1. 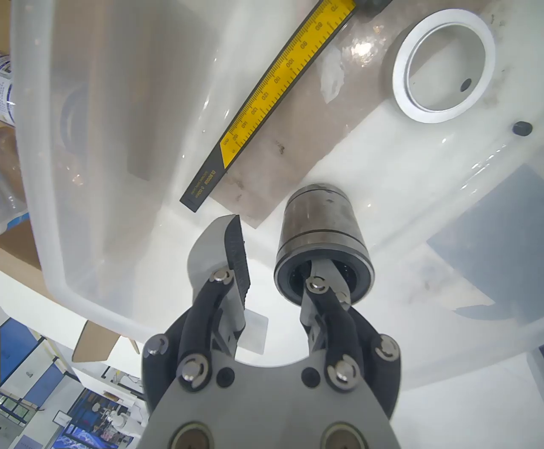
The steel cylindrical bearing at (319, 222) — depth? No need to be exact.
114 millimetres
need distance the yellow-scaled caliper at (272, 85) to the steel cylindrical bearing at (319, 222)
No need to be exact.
80 millimetres
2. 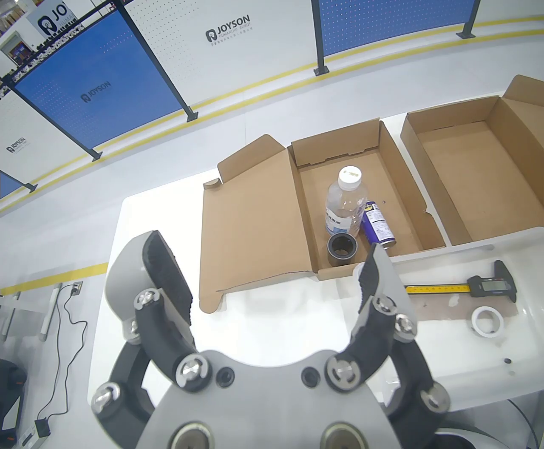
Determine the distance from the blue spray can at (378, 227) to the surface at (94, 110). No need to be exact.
3123 millimetres
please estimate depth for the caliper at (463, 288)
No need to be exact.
326 millimetres
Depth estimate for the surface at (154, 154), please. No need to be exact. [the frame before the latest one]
151 millimetres
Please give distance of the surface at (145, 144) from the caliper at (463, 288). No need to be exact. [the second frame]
2992 millimetres
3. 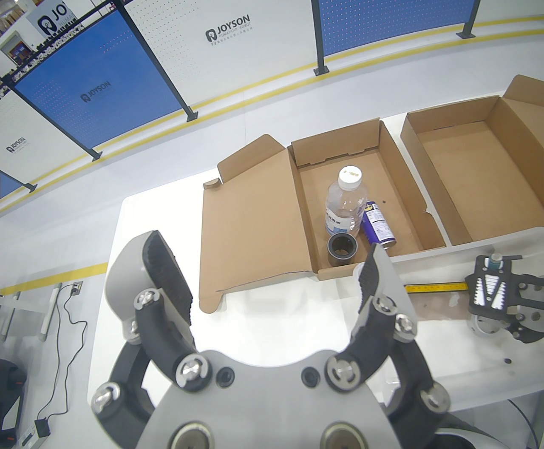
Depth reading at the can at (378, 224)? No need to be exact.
374 millimetres
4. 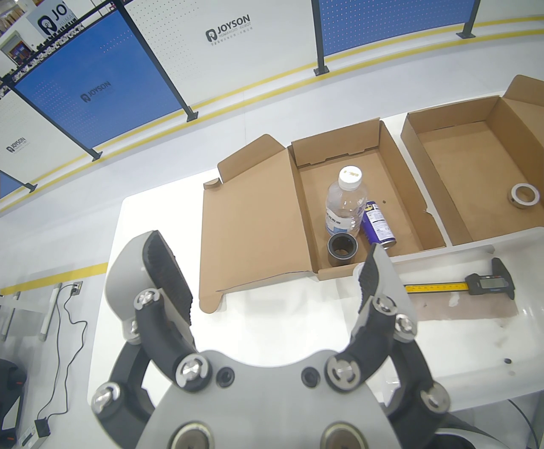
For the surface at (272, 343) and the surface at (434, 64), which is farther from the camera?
the surface at (434, 64)
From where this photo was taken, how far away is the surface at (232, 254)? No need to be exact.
456 millimetres
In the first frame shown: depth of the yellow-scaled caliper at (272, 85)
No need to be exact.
110 millimetres
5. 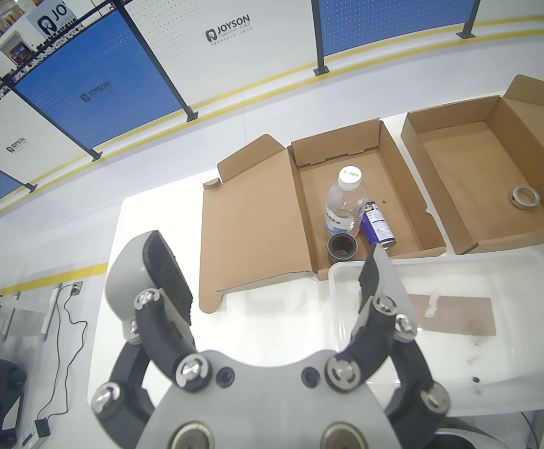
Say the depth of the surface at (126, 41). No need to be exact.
1653 millimetres
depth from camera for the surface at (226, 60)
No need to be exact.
1903 millimetres
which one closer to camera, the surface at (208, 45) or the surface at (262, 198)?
the surface at (262, 198)
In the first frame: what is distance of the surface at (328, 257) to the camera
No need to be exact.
108 millimetres
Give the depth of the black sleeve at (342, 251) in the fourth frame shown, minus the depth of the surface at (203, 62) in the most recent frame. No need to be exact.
-1524 millimetres
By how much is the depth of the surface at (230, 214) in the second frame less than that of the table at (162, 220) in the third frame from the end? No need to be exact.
89 millimetres
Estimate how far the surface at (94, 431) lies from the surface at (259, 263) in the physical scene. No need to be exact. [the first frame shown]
5524 millimetres
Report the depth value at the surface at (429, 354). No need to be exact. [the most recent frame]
311 millimetres
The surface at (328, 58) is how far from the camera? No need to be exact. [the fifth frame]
1987 millimetres
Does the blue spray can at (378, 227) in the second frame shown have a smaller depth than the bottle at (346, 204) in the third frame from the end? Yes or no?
no
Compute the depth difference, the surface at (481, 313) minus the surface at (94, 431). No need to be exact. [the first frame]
-2971 millimetres
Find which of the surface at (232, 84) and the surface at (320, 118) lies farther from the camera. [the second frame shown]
the surface at (232, 84)
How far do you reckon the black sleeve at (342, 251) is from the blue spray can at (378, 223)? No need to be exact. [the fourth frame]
85 millimetres
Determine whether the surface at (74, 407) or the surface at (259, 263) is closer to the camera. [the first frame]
the surface at (259, 263)
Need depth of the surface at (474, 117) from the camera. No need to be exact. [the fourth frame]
432 millimetres
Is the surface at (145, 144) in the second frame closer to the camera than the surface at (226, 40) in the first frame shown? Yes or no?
no
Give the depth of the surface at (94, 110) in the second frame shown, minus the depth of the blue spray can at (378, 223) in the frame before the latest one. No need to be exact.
1776 millimetres
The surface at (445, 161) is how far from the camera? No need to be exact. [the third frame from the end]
430 millimetres
